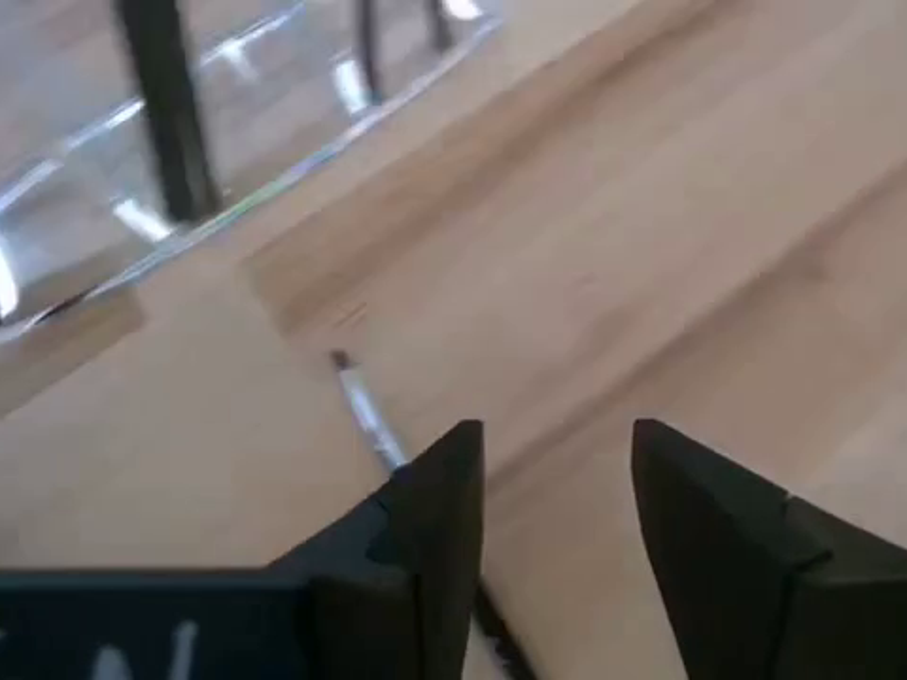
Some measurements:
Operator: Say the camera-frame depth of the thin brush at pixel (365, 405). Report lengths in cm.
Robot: about 16.1 cm
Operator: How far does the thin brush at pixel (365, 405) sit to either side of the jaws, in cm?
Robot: left by 4.7 cm
